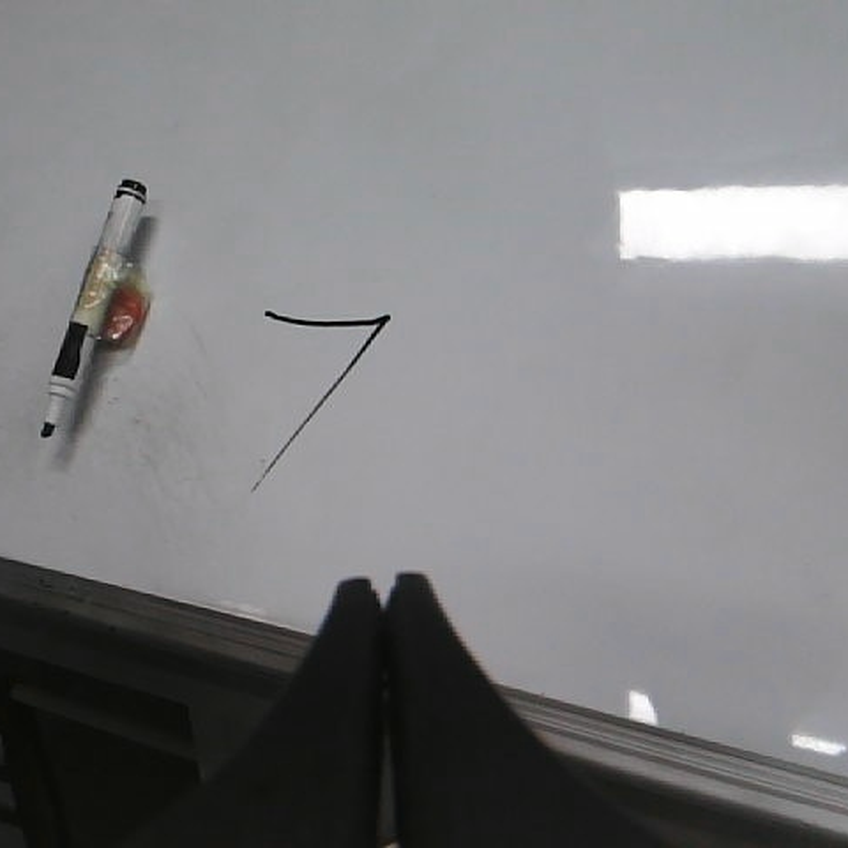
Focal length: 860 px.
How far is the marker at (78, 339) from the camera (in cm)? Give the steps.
Real size ≈ 13.8 cm
Endpoints: (42, 437), (137, 180)
Size in the image = √((137 − 42)² + (437 − 180)²) = 274 px
Depth = focal length × real size / size in the image = 860 × 13.8 / 274 = 43.3 cm
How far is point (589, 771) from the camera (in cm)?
30.6
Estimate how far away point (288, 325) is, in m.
0.41
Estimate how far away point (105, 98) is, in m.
0.50
